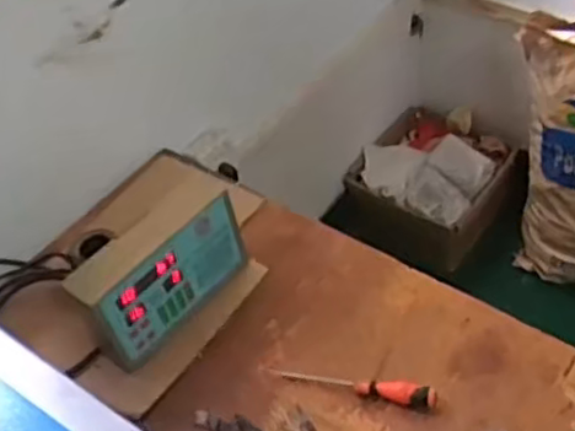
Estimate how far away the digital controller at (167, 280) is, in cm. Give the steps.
Edge pixels: (93, 328), (237, 218)
Real size ≈ 23.5 cm
Apparent size = √((237 - 93)² + (328 - 218)²) = 181 px
Focal length ≈ 800 px
Depth = focal length × real size / apparent size = 800 × 23.5 / 181 = 103.9 cm
